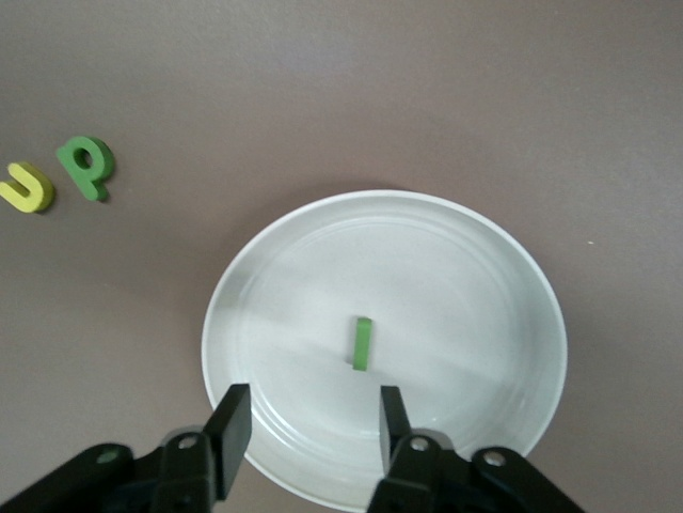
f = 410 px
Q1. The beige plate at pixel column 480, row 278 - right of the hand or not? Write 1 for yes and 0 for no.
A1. 1

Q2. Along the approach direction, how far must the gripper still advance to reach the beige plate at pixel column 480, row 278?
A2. about 66 mm

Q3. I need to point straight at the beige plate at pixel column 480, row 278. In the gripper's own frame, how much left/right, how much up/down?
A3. 86 mm right; 41 mm up

